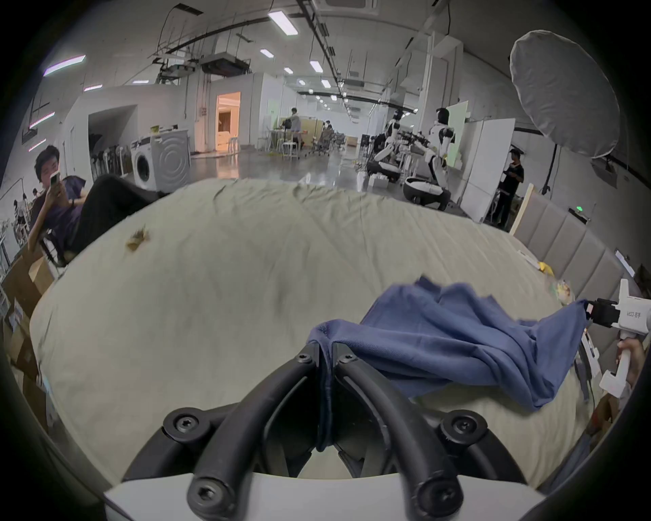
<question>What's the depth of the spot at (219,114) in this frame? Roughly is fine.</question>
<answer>About 5.1 m</answer>
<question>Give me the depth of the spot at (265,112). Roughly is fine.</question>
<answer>About 5.3 m</answer>
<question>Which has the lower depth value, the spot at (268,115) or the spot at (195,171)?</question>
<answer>The spot at (195,171)</answer>
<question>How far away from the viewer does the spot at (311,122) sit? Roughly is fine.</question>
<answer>About 5.4 m</answer>
